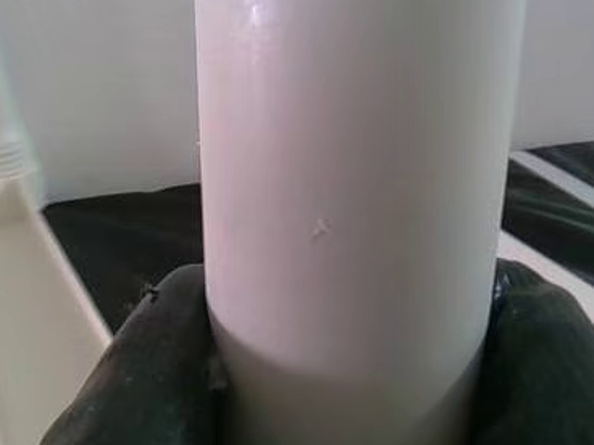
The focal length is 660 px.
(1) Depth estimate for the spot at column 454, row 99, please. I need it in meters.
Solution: 0.064 meters
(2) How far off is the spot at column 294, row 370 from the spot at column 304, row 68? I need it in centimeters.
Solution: 3.1 centimeters
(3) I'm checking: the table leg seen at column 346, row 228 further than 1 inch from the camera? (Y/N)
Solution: Y
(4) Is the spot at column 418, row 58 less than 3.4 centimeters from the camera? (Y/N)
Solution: N
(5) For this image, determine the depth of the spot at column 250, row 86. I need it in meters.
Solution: 0.066 meters
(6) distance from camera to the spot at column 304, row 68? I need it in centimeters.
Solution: 6.3 centimeters
